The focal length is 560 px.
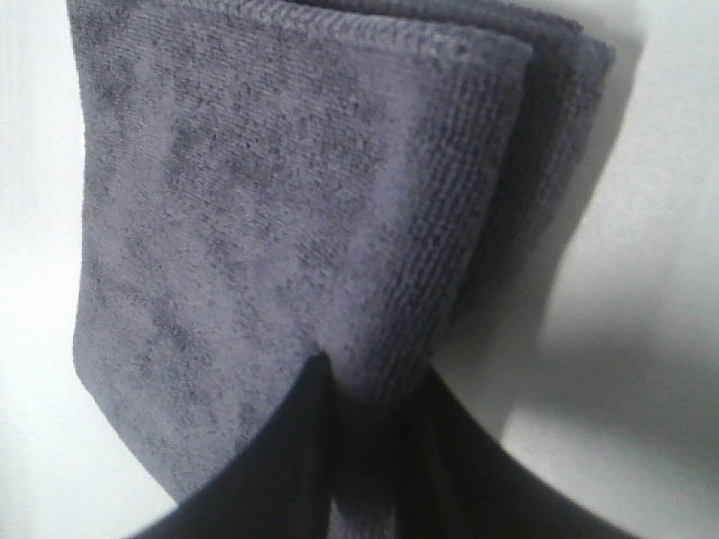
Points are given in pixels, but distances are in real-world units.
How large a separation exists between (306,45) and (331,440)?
0.071 meters

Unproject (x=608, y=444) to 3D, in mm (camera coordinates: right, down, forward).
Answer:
(44, 34, 100)

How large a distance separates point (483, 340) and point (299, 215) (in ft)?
0.151

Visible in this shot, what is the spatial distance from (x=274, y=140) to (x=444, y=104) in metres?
0.043

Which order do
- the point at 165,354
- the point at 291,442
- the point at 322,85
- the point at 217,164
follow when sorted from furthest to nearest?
the point at 165,354 > the point at 217,164 > the point at 322,85 > the point at 291,442

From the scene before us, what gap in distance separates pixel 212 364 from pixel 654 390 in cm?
9.9

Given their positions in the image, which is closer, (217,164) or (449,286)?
(449,286)

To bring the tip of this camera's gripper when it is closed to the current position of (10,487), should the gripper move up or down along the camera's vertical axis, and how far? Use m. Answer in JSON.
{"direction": "down", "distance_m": 0.102}

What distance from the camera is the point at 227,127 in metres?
0.122

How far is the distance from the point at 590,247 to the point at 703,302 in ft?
0.061

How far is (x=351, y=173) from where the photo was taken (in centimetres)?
10.0

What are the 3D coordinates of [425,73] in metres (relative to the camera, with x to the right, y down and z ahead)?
(0.010, -0.026, 0.083)

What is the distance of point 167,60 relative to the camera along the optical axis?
13.1 centimetres

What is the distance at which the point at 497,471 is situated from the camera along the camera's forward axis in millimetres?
75

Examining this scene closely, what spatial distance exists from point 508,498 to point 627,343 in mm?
41

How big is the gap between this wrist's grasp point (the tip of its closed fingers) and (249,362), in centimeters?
2.8

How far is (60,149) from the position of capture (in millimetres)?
216

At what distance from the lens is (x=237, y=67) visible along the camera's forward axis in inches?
4.58

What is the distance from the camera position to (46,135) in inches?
8.67

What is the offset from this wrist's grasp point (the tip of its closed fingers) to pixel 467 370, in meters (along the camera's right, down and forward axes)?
(0.023, -0.006, 0.000)

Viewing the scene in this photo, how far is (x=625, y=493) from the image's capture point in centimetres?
10.0

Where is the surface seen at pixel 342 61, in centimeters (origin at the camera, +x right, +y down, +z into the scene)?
(-0.3, -3.3, 9.8)

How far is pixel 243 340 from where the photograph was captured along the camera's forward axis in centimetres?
13.2

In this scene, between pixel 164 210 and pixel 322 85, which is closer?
pixel 322 85

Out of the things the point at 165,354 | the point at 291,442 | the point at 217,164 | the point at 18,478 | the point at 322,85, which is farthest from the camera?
the point at 18,478

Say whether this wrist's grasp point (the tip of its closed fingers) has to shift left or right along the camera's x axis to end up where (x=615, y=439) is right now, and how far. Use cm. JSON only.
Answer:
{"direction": "right", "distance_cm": 4.4}

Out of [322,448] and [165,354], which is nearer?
[322,448]
